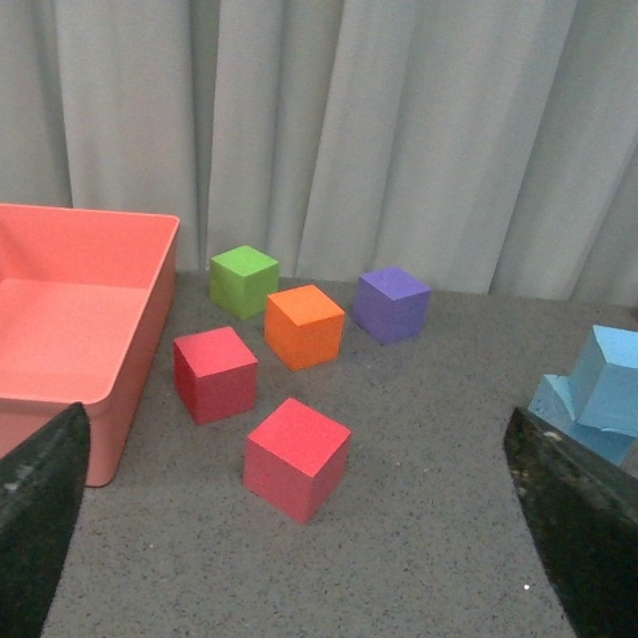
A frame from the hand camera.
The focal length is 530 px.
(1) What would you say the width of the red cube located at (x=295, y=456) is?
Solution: roughly 3 inches
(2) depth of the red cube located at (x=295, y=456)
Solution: roughly 15 inches
